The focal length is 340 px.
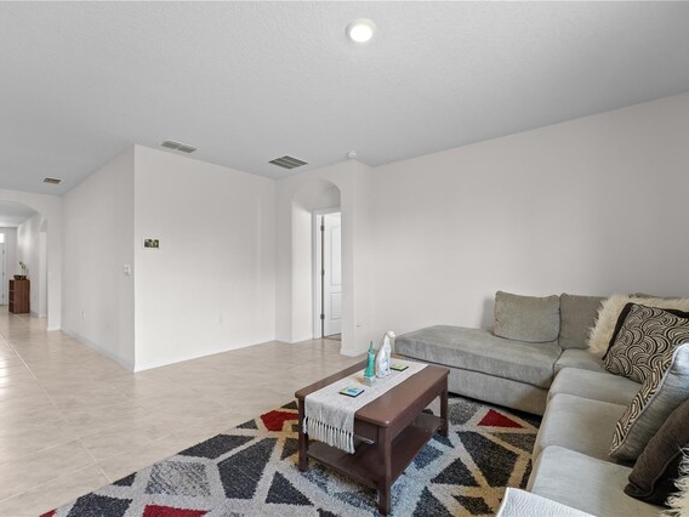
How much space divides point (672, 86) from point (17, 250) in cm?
1422

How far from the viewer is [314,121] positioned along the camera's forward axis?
129 inches

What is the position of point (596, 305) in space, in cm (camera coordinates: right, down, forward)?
(215, 40, 286)

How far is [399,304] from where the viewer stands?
4490mm

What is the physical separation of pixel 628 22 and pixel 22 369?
6310 mm

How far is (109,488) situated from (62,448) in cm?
72

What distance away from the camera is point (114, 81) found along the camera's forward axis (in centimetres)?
253

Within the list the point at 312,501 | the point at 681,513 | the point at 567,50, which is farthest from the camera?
the point at 567,50

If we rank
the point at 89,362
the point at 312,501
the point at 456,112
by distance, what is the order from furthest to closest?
1. the point at 89,362
2. the point at 456,112
3. the point at 312,501

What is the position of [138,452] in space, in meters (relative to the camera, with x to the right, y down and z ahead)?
(-1.32, 1.24, 2.17)

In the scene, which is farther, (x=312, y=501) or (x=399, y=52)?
(x=399, y=52)

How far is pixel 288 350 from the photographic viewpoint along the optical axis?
4768mm

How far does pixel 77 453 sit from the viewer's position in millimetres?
2164

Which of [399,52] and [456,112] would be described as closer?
[399,52]

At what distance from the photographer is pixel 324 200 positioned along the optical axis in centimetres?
546

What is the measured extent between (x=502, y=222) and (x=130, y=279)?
4256mm

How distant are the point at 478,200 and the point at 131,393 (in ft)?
13.4

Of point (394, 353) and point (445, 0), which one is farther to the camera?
point (394, 353)

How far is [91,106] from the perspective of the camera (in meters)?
2.90

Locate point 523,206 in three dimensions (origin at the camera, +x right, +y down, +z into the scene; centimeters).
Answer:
(189, -54, 355)

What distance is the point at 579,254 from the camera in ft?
10.6

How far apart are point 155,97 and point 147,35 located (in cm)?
84

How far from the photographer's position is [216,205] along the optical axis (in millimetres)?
4671
